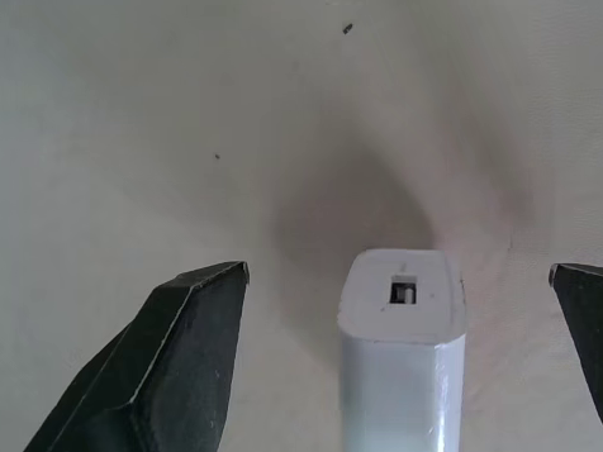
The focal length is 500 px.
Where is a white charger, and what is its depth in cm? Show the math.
Location: (402, 366)
Edges: (341, 382), (463, 382)
Size in the image = 463 - 341 = 122 px
Actual size: about 2.1 cm
Depth = focal length * actual size / size in the image = 500 * 2.1 / 122 = 8.6 cm
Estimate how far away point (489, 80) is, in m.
0.10
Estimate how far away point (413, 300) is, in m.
0.09
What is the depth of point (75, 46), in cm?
10.6
